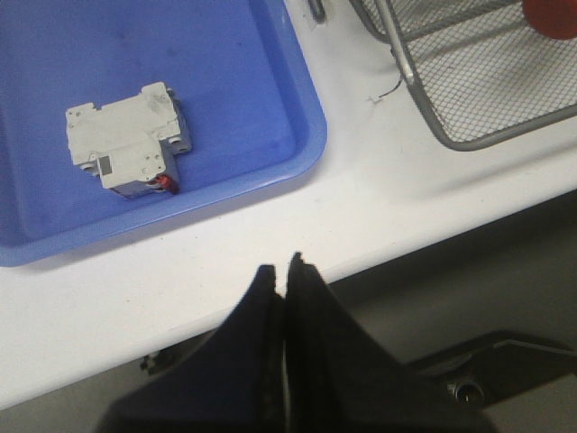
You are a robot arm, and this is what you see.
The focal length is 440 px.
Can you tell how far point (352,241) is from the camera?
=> 32 cm
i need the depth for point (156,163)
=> 30 cm
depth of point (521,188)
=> 32 cm
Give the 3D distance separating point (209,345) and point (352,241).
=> 25 cm
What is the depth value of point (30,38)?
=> 37 cm
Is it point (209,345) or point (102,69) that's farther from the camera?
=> point (102,69)
